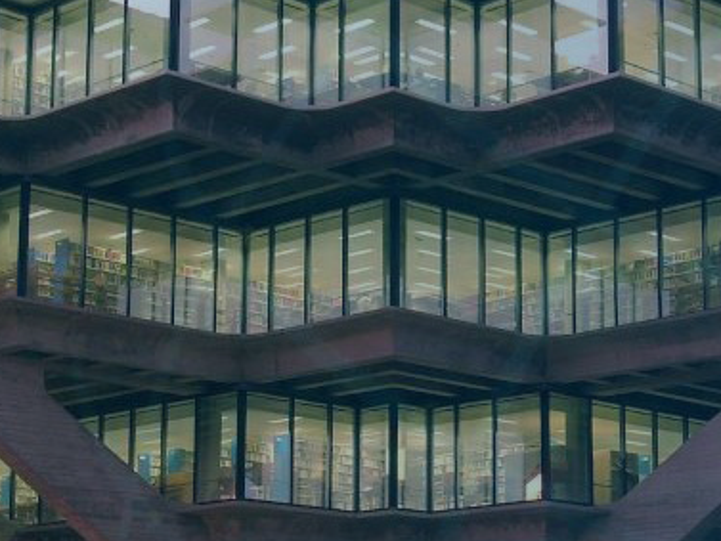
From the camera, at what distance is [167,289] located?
50620mm

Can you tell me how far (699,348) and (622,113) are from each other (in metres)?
5.63

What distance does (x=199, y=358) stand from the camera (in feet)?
164

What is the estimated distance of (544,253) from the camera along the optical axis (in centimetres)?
5279

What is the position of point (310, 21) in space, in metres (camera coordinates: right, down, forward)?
(-1.02, -5.09, 48.16)

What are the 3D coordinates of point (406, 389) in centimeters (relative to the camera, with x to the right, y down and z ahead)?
(102, 262, 5212)

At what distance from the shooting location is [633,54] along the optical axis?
47.3m

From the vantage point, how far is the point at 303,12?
158 ft

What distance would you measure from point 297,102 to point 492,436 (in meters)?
9.80

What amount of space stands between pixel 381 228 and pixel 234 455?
19.9 feet

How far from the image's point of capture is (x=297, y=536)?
5078 centimetres

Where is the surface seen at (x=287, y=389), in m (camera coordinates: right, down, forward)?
(-1.59, 2.59, 51.56)

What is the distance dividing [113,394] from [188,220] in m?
5.10

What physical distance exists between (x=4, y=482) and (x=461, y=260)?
14227 millimetres

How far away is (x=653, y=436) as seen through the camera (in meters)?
55.0

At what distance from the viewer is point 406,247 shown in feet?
163

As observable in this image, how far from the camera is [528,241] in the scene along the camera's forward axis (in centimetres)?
5245

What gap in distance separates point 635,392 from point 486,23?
32.2ft
